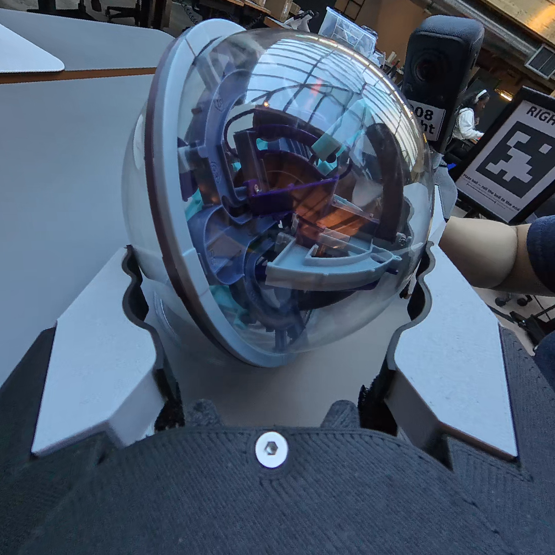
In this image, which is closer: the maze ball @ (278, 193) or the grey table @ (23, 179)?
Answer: the maze ball
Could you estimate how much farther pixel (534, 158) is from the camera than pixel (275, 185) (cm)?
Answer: 61.5 cm
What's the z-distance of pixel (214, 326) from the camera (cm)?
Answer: 9.3 cm
